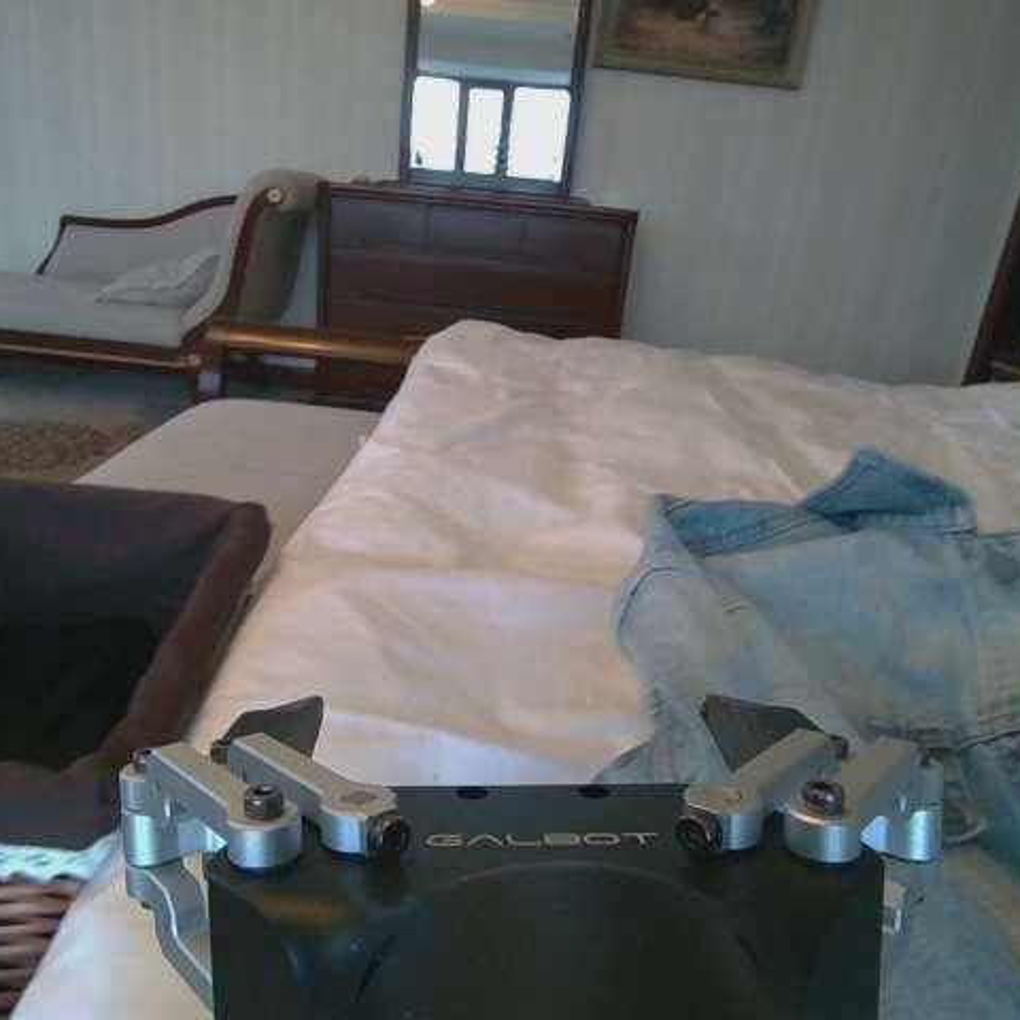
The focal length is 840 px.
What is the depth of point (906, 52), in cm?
325.7
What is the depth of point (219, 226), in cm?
343.2
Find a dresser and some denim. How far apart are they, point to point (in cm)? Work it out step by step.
Dresser: at (417, 260), depth ~ 312.2 cm
Denim: at (861, 606), depth ~ 47.7 cm
Difference in the image plane ~ 109.8 cm
Depth difference = 312.2 - 47.7 = 264.5 cm
Straight-line distance = sqrt(difference in the image plane**2 + depth difference**2) = sqrt(109.8**2 + 264.5**2) = 286.4 cm
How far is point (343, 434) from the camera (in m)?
1.55
